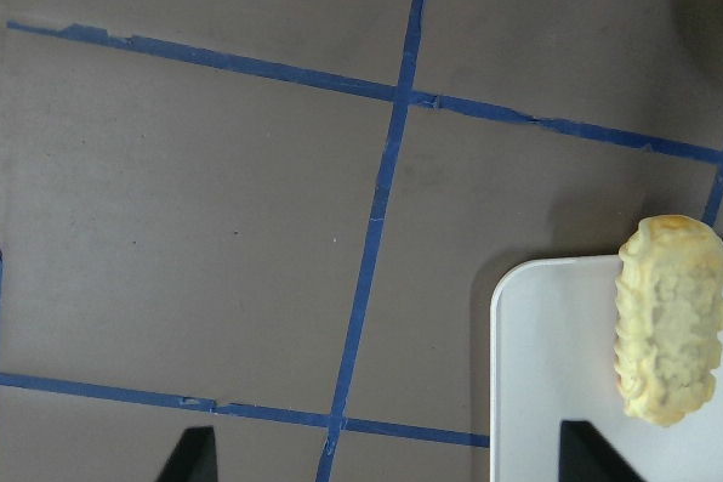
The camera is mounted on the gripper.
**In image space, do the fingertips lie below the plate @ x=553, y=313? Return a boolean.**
True

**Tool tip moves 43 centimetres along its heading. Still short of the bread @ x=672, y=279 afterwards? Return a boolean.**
False

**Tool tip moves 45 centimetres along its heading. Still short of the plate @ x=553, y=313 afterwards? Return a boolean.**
False

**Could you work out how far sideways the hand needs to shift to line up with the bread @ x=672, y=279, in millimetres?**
Right 197 millimetres

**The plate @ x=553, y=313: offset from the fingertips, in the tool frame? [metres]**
Right 0.139 metres; down 0.028 metres; forward 0.243 metres

